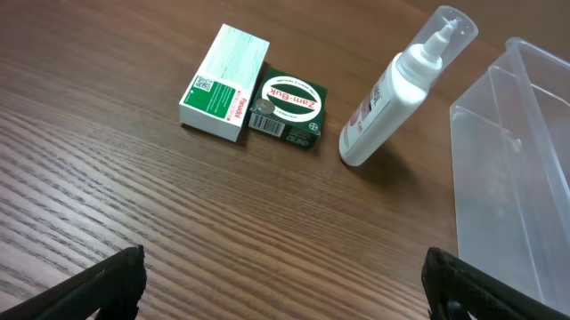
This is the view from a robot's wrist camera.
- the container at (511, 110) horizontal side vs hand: Right
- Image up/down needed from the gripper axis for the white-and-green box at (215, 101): Up
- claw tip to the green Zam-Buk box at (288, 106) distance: 18.2 cm
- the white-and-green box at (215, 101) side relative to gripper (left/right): Left
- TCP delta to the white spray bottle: Right: 7.9 cm, then up: 2.6 cm, then forward: 12.9 cm
